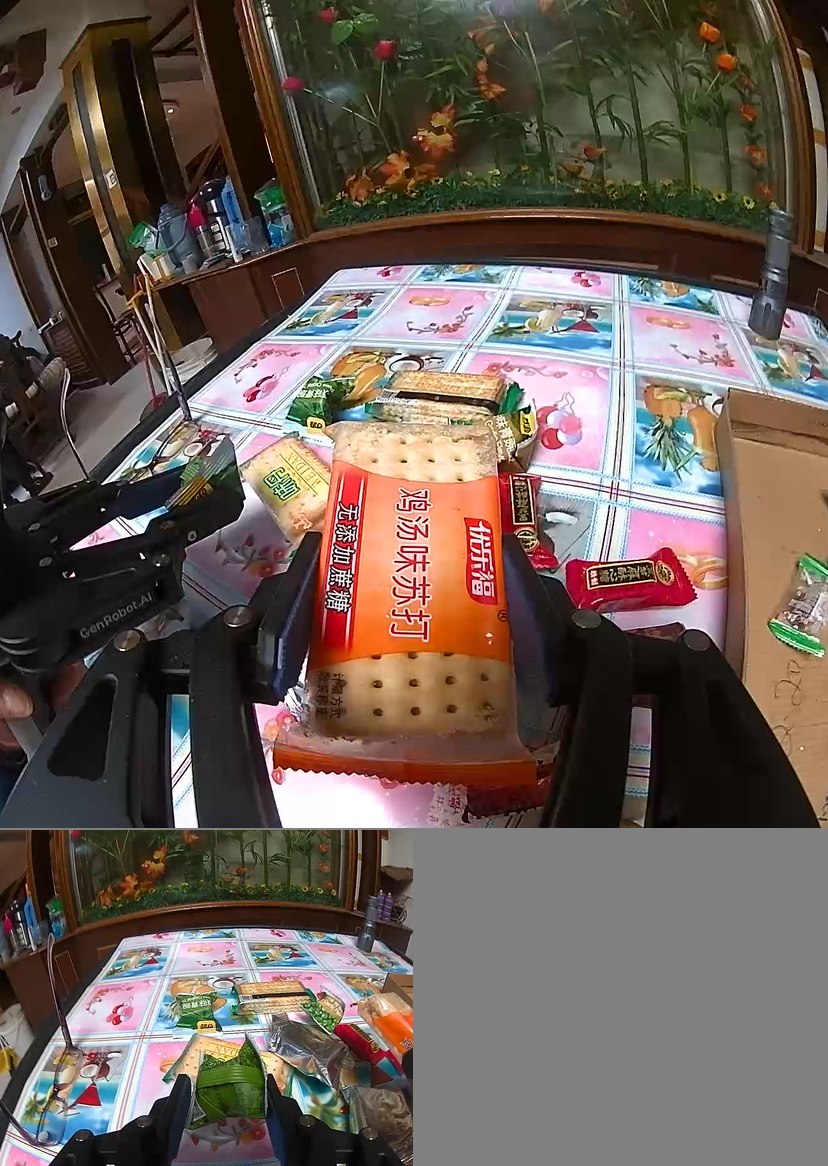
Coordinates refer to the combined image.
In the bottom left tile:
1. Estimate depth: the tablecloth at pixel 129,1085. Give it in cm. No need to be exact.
18 cm
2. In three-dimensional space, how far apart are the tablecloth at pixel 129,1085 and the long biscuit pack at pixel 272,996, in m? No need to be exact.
0.19 m
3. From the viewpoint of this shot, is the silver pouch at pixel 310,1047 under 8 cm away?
no
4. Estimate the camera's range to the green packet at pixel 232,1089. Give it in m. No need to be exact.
0.09 m
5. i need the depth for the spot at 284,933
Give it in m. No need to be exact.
0.51 m
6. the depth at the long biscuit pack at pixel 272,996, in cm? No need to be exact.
25 cm
